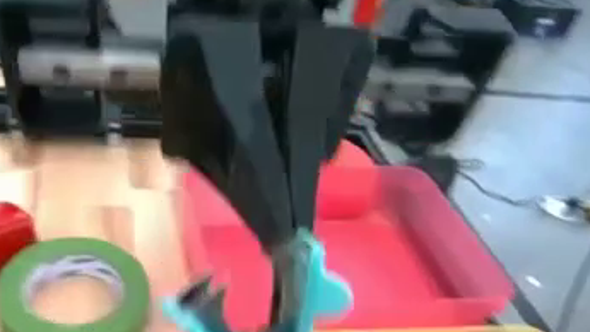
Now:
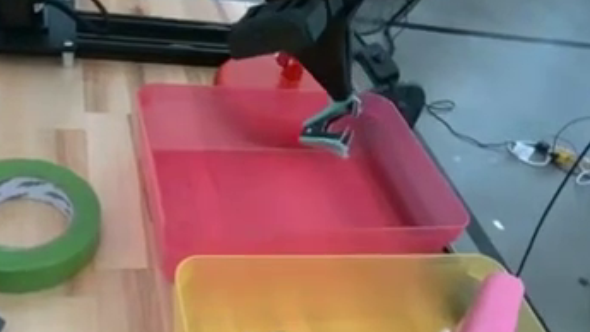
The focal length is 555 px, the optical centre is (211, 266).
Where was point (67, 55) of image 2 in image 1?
[113, 135]
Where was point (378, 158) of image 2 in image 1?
[416, 228]
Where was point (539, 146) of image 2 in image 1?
[570, 201]
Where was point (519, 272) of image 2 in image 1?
out of view
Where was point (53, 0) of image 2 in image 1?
[101, 87]
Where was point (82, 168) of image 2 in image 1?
[130, 244]
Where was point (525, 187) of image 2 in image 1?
[559, 243]
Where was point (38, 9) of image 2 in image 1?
[88, 95]
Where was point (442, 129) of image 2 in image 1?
[470, 188]
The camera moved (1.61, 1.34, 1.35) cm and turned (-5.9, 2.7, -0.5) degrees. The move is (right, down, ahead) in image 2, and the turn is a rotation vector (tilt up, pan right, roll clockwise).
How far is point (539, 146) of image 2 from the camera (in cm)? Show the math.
In image 1: (570, 201)
Lens distortion: small
With the camera's turn undone = (570, 201) rotated by (5.9, -2.7, 0.5) degrees = (540, 148)
Disparity in y = 148 − 146 = 2 px, too small to triangulate
Depth ≈ 233.9 cm
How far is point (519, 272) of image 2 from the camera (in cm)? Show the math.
In image 1: out of view, so can't triangulate
Depth ≈ 179.4 cm
